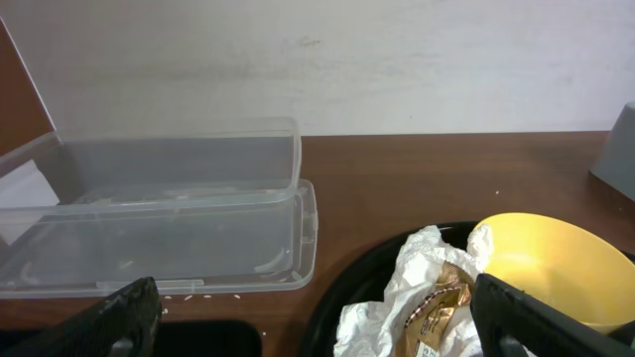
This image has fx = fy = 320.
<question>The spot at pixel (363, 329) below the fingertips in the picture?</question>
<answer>Yes.</answer>
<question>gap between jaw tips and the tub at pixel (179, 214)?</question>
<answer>0.199 m.</answer>
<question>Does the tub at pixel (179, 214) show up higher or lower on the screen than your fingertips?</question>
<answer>Higher.</answer>
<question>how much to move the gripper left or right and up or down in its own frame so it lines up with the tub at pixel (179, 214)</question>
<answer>0.112 m left, 0.068 m down.</answer>
